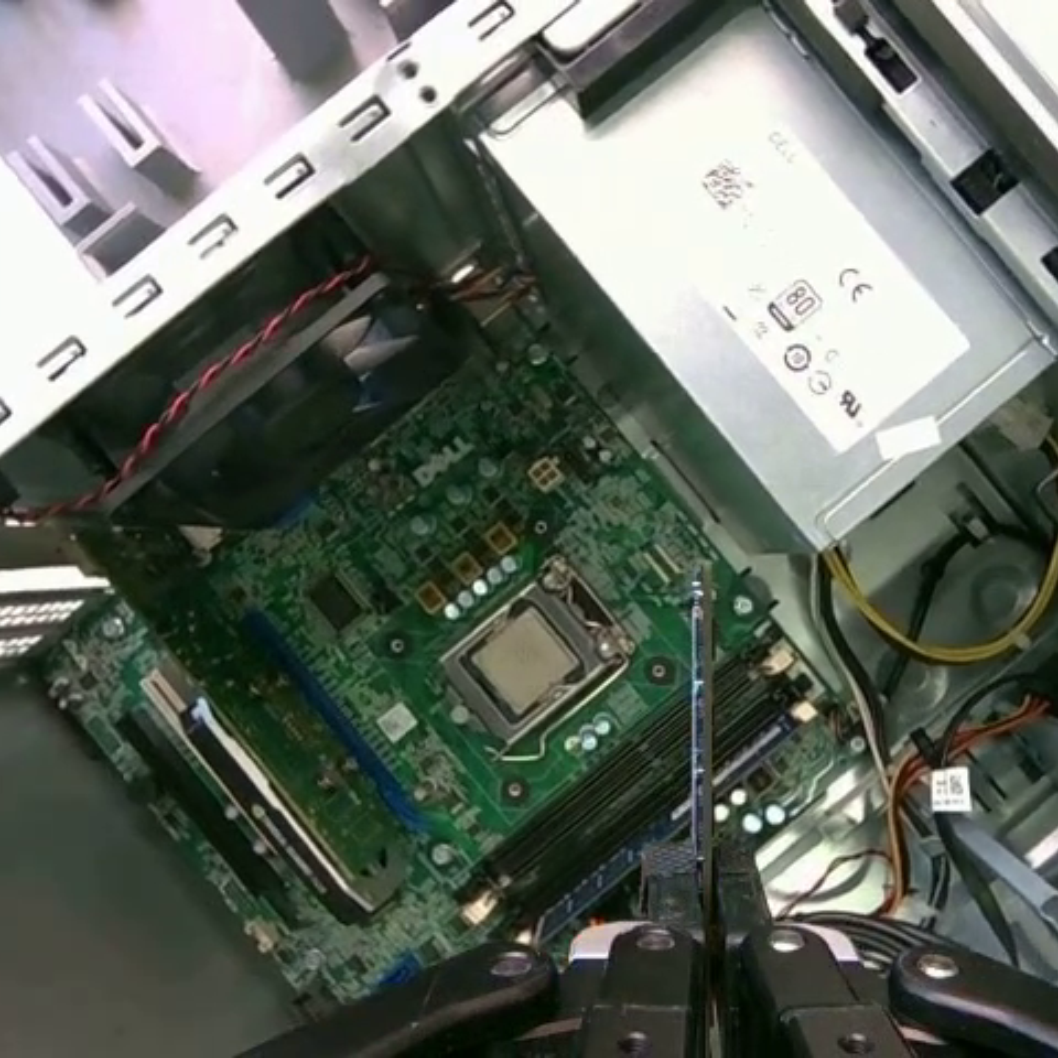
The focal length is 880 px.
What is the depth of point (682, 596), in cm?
35.3
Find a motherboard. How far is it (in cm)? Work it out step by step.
Location: (400, 706)
Edges: (161, 815), (706, 539)
Size in the image = √((706 - 161)² + (815 - 539)²) = 611 px
Actual size ≈ 24.5 cm
Distance = focal length · actual size / size in the image = 880 · 24.5 / 611 = 35.3 cm
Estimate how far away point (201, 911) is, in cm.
33.7
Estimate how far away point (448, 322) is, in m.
0.273
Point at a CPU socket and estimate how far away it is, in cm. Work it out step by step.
Location: (552, 649)
Edges: (477, 713), (600, 603)
Size in the image = √((600 - 477)² + (713 - 603)²) = 165 px
Actual size ≈ 6.5 cm
Distance = focal length · actual size / size in the image = 880 · 6.5 / 165 = 34.7 cm
